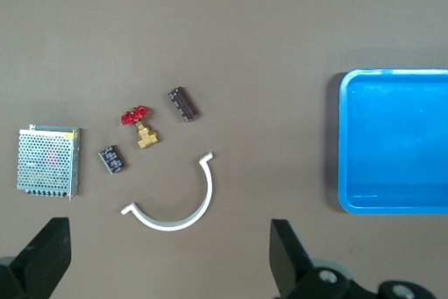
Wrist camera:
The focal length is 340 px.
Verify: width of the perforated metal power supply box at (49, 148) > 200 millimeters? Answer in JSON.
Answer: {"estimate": false}
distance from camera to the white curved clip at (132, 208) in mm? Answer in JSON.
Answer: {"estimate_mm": 632}
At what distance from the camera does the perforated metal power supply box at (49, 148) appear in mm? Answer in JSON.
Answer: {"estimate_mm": 609}
